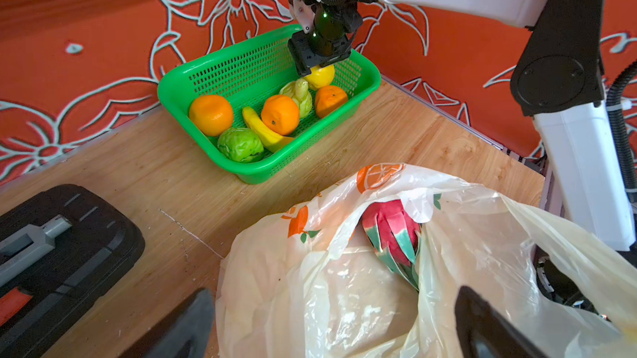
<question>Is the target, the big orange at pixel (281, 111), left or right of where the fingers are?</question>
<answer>left</answer>
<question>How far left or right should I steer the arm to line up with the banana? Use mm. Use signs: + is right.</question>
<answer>-102</answer>
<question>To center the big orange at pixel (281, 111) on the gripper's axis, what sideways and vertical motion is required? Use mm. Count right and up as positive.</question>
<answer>[-88, -42]</answer>
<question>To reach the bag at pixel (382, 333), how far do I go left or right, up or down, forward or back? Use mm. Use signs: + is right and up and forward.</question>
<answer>[+70, -263, +140]</answer>
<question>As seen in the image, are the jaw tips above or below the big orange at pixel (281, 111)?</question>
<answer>below</answer>
